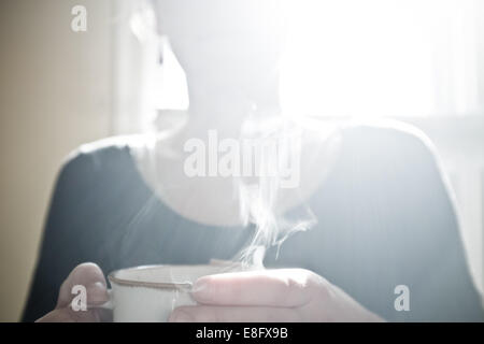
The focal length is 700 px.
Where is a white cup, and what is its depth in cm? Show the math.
Position in the image: (156, 289)
Edges: (100, 306), (239, 264)
Apparent size = √((239 - 100)² + (306 - 264)²) = 145 px
Real size ≈ 9.5 cm
Distance from the camera = focal length · real size / apparent size = 700 · 9.5 / 145 = 45.9 cm
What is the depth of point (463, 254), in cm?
67.6
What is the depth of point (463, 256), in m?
0.675
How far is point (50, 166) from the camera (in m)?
0.662
